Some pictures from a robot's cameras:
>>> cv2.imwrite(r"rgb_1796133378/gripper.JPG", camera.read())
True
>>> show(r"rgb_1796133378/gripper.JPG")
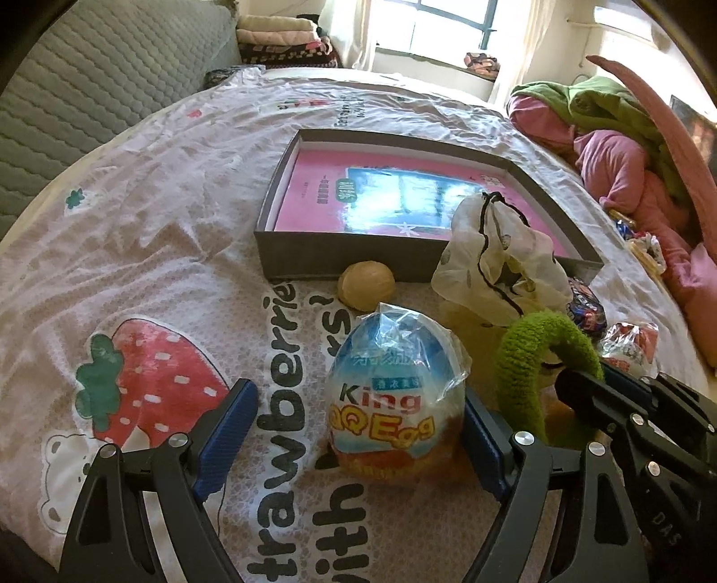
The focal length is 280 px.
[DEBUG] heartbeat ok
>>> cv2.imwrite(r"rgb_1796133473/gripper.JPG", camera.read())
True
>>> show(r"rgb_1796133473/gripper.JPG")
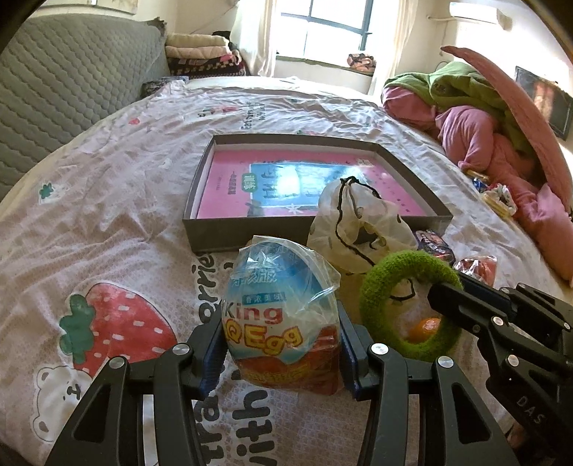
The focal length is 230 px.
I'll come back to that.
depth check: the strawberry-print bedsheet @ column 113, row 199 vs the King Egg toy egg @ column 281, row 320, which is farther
The strawberry-print bedsheet lies farther out.
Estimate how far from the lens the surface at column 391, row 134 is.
Around 56.2 centimetres.
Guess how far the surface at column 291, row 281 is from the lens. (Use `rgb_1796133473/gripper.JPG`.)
Its depth is about 8.3 centimetres.
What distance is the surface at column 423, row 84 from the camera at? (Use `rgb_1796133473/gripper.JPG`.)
I'd estimate 73.6 centimetres.
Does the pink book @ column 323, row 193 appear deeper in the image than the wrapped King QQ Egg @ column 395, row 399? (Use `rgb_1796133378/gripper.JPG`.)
yes
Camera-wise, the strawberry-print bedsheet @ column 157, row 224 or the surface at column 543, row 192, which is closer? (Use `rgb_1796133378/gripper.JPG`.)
That's the strawberry-print bedsheet @ column 157, row 224.
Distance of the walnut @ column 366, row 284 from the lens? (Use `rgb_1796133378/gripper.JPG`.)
15.2 centimetres or so.
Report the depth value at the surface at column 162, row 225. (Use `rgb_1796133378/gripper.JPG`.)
Looks like 18.7 centimetres.
